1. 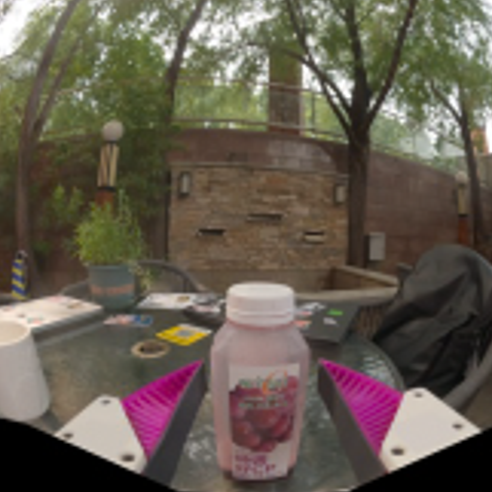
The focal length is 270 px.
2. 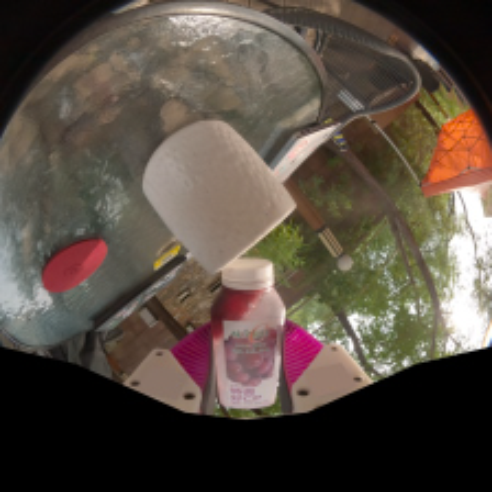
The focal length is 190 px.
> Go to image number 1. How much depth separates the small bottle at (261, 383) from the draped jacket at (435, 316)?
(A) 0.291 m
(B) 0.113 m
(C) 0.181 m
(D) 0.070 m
A
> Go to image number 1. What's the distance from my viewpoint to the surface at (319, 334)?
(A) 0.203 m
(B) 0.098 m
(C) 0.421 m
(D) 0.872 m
C
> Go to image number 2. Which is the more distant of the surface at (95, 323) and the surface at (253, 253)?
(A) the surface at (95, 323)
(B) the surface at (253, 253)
B
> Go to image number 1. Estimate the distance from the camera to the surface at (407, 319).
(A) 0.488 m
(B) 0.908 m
A
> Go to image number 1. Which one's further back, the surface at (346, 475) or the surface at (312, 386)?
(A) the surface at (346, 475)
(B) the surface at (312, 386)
B
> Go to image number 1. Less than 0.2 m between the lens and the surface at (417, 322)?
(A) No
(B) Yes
A
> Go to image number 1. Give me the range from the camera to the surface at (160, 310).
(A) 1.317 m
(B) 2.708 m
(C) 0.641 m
C
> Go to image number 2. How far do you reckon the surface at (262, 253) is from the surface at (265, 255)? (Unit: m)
0.010 m
